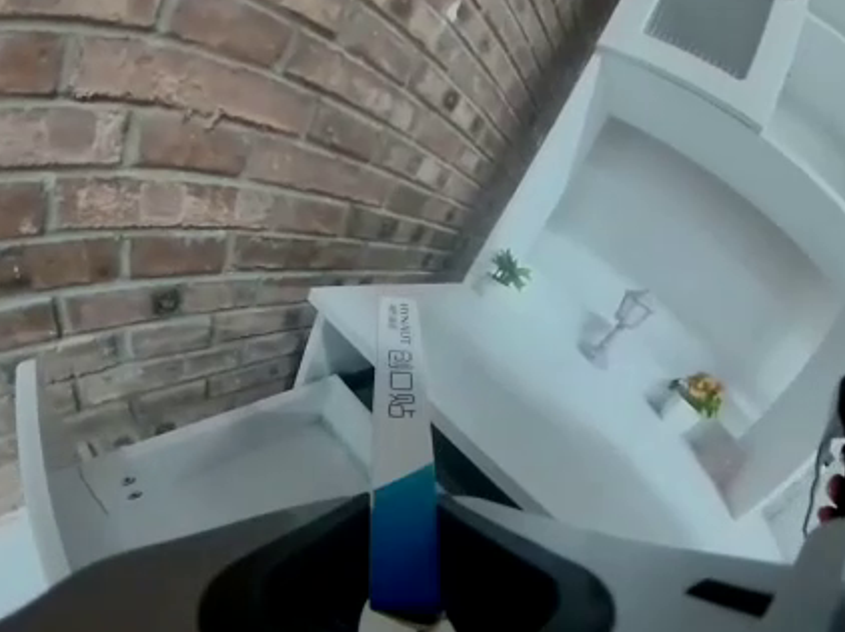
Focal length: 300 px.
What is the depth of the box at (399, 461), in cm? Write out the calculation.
Actual span ~ 2.2 cm
Opposite edges: (371, 461), (433, 461)
Apparent span = 433 - 371 = 62 px
Distance from the camera = focal length * actual span / apparent span = 300 * 2.2 / 62 = 10.6 cm
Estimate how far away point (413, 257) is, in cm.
63.9
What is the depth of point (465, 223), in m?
0.700
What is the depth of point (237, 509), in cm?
28.1
